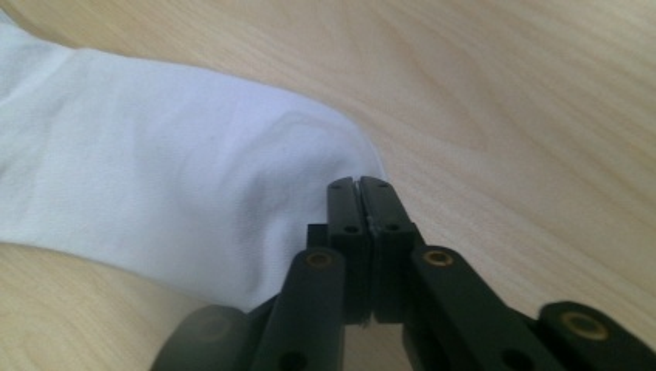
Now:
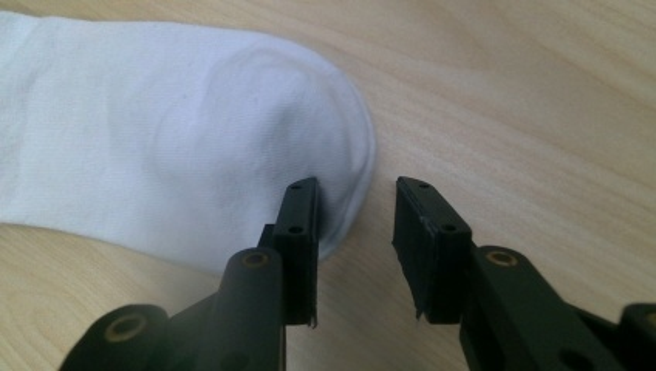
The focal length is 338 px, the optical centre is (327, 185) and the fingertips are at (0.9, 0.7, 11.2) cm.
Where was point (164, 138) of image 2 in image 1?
[189, 174]
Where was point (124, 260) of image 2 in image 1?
[131, 289]
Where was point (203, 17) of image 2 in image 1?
[235, 68]
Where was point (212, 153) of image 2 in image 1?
[236, 195]
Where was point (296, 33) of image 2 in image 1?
[321, 95]
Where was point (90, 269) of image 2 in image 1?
[92, 296]
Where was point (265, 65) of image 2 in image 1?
[294, 120]
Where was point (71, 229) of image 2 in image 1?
[84, 254]
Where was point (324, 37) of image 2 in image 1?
[346, 104]
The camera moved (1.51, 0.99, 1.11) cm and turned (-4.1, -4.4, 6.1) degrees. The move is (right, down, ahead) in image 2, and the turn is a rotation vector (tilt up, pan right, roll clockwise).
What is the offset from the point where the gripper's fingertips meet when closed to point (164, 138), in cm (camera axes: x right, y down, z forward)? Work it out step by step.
In image 1: (189, 174)
Lens distortion: small
Corrected for the turn = (189, 174) rotated by (4.1, 4.4, -6.1) degrees = (216, 163)
Shift in x = 216 − 164 = 52 px
Pixels from centre = 216 − 327 = -111 px
Depth = (focal length × move right − pixels from centre × move ahead) / shift = (338 × 1.51 − (-111) × 1.11) / 52 = (510.38 − (-123.21)) / 52 = 633.59 / 52 = 12.2 cm
Right of the camera = (x − centre x) × depth / focal length = (164 − 327) × 12.2 / 338 = -5.9 cm
Down from the camera = (y − centre y) × depth / focal length = (138 − 185) × 12.2 / 338 = -1.7 cm
From the fingertips = (right, down, depth) − fingertips = (-5.9, -1.7, 12.2) − (0.9, 0.7, 11.2) = (-6.8, -2.4, 1.0) cm
Would closing now pinch that exact spot? no
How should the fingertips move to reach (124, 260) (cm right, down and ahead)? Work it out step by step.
In image 1: (131, 289)
Lens distortion: small
Corrected for the turn = (131, 289) rotated by (4.1, 4.4, -6.1) degrees = (178, 277)
Shift in x = 178 − 124 = 54 px
Pixels from centre = 178 − 327 = -149 px
Depth = (focal length × move right − pixels from centre × move ahead) / shift = (338 × 1.51 − (-149) × 1.11) / 54 = (510.38 − (-165.39)) / 54 = 675.77 / 54 = 12.5 cm
Right of the camera = (x − centre x) × depth / focal length = (124 − 327) × 12.5 / 338 = -7.5 cm
Down from the camera = (y − centre y) × depth / focal length = (260 − 185) × 12.5 / 338 = 2.8 cm
From the fingertips = (right, down, depth) − fingertips = (-7.5, 2.8, 12.5) − (0.9, 0.7, 11.2) = (-8.4, 2.1, 1.3) cm
Would closing now pinch that exact spot? no
